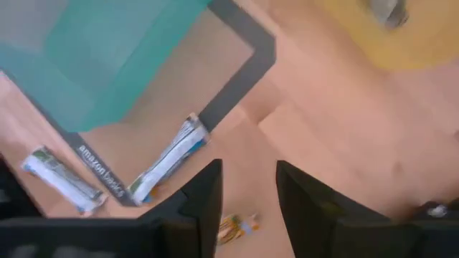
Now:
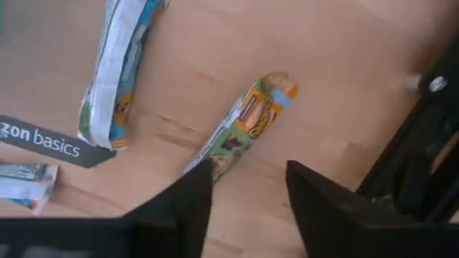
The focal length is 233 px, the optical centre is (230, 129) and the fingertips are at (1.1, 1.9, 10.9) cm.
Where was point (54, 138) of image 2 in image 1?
[115, 180]
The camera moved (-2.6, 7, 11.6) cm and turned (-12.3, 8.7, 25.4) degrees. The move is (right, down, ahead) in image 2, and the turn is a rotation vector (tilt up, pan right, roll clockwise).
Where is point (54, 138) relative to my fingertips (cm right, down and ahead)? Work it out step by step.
Match in image 1: (115, 180)
Lens distortion: small
Without the rotation = (115, 180) rotated by (12.3, -8.7, -25.4) degrees = (100, 186)
Shift in y = 186 - 138 = 48 px
Pixels from centre = 186 - 129 = 57 px
Depth = (focal length × move down - pixels from centre × move ahead) / shift = (233 × 7 - 57 × 11.6) / 48 = (1631 - 661.2) / 48 = 969.8 / 48 = 20.2 cm
Right of the camera ≈ -15.5 cm
Down from the camera ≈ 0.8 cm
From the fingertips = (right, down, depth) - fingertips = (-15.5, 0.8, 20.2) - (1.1, 1.9, 10.9) = (-16.6, -1.1, 9.3) cm
Would closing now pinch that exact spot? no
